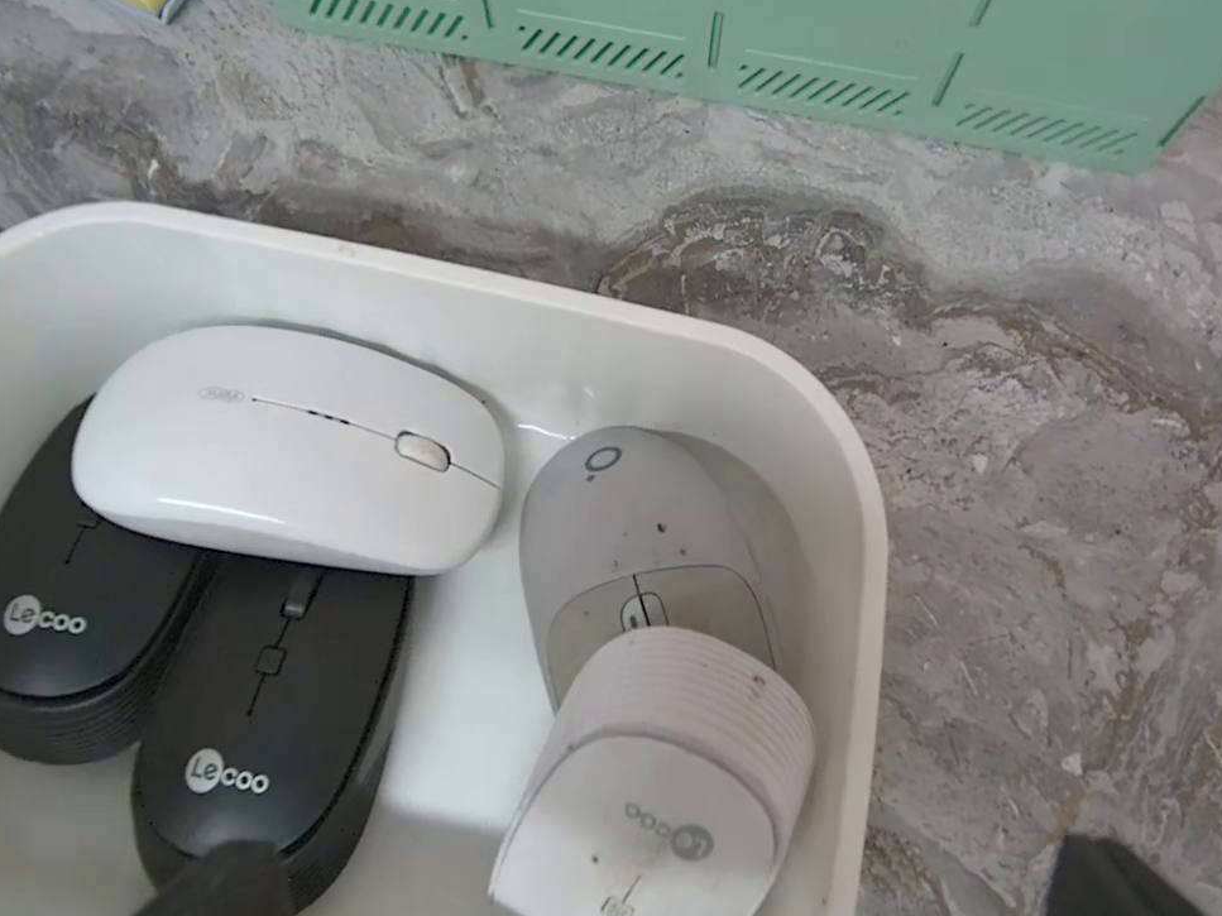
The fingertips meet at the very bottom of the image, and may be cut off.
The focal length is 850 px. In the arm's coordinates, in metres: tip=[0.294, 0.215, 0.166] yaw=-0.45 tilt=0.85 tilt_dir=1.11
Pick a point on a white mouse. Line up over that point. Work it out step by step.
White mouse: pixel (263, 439)
Going straight down, the gripper lands at: (668, 831)
Error right in the image ≈ -0.108 m
Error up in the image ≈ 0.086 m
Image right, in the arm's axes = (cos(yaw), sin(yaw)) = (cos(-0.45), sin(-0.45)) = (0.900, -0.435)
Image up, in the arm's axes = (-sin(yaw), cos(yaw)) = (0.435, 0.900)
Move = error right × image right + error up × image up = -0.108 × (0.900, -0.435) + 0.086 × (0.435, 0.900) = (-0.060, 0.124) m
Target = tip + move = (0.294, 0.215) + (-0.060, 0.124) = (0.234, 0.339) m
Distance to move = √((-0.060)² + 0.124²) = 0.138 m
Already lined up (within 0.02 m)? 0.138 ≥ 0.02, so no
